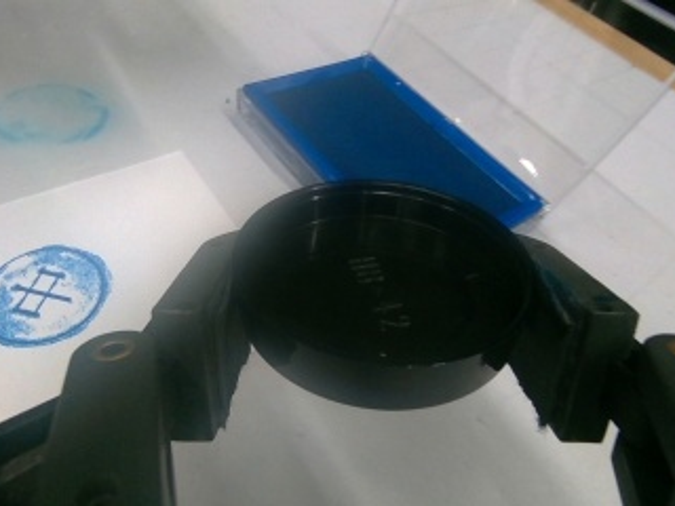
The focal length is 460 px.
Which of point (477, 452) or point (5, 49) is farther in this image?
point (5, 49)

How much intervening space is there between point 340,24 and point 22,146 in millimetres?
211

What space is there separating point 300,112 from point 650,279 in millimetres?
185

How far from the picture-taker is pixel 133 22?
27.0 cm

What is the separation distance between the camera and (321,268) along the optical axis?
3.52 inches

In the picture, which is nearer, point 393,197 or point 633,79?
point 393,197

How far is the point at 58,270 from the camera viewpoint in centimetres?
16.5

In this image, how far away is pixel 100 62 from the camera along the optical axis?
9.53 inches

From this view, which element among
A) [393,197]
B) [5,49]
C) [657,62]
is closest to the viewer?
[393,197]

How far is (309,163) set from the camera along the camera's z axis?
202mm

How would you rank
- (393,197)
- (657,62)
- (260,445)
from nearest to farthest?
1. (393,197)
2. (260,445)
3. (657,62)

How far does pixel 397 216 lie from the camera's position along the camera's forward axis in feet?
0.321

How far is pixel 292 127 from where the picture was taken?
0.698ft

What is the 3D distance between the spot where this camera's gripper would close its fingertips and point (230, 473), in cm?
7.4

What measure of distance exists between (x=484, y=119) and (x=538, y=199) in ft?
0.275

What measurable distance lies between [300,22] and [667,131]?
25.4cm

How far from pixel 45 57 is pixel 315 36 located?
15.5cm

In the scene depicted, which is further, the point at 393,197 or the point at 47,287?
the point at 47,287

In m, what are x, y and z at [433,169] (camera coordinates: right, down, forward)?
(0.045, -0.039, 0.214)

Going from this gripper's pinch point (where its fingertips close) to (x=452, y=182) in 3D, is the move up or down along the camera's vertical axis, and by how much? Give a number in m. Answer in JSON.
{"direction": "up", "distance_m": 0.039}

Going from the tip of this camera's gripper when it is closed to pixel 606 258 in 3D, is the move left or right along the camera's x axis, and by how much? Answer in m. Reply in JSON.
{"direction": "right", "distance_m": 0.121}

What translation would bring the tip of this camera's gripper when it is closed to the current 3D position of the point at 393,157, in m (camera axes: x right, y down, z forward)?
(0.018, -0.051, 0.102)

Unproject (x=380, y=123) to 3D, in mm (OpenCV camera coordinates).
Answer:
(21, -64, 228)

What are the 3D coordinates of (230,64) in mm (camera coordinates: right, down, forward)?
(-61, -108, 261)

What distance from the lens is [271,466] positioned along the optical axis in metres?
0.138

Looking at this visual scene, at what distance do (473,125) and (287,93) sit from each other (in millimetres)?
110

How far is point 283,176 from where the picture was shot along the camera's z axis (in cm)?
21.4
